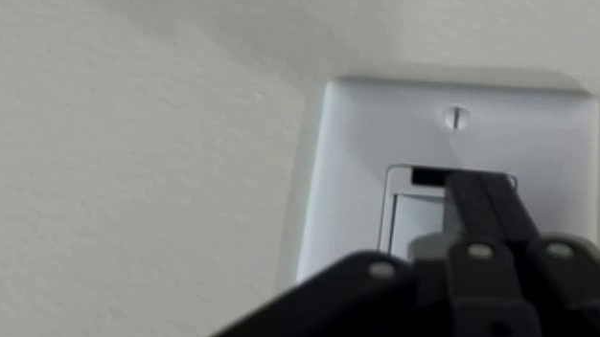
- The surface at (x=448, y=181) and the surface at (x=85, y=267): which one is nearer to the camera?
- the surface at (x=448, y=181)
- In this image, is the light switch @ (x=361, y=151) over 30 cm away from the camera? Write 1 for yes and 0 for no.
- 0
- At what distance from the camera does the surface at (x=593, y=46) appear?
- 19.5 cm
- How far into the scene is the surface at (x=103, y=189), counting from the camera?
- 21.3 cm
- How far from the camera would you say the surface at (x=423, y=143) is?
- 19.2 cm
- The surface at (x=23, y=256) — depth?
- 21.3 cm
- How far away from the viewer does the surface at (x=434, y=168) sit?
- 18.9 cm
